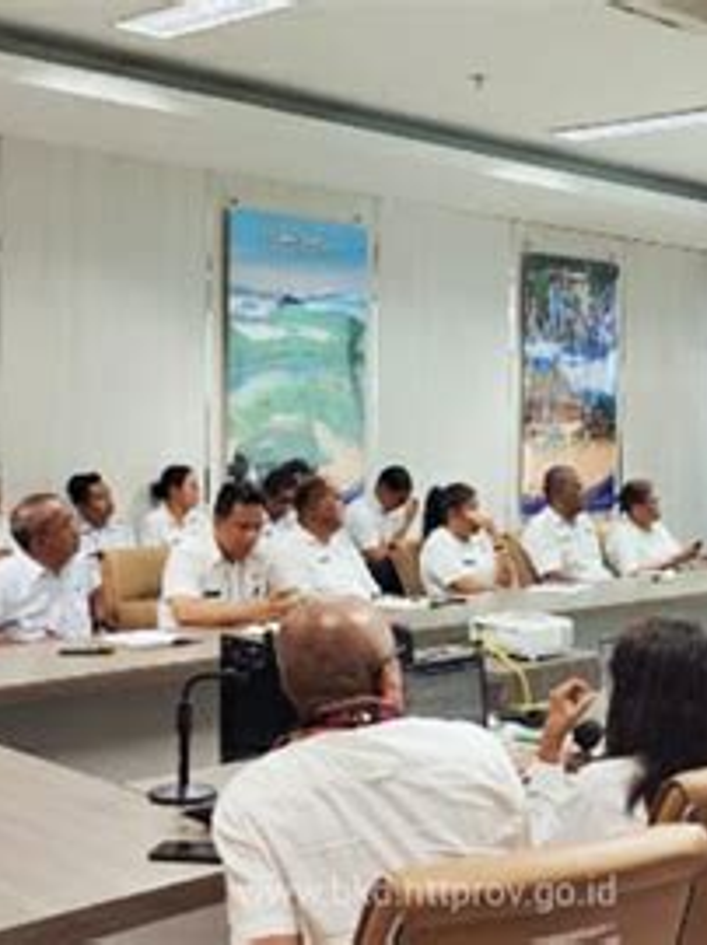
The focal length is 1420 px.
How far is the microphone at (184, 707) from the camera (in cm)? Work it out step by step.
Edge pixels: (205, 670), (178, 807)
Physical size across the line of sight ≈ 24.2 cm
Size in the image = √((205 - 178)² + (807 - 670)²) = 140 px
Distance from the camera = focal length × physical size / size in the image = 1420 × 24.2 / 140 = 245.5 cm
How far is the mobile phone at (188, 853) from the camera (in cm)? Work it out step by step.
Edge pixels: (148, 854), (219, 857)
Physical size across the line of sight ≈ 10.6 cm
Size in the image = √((219 - 148)² + (857 - 854)²) = 71 px
Distance from the camera = focal length × physical size / size in the image = 1420 × 10.6 / 71 = 212.0 cm
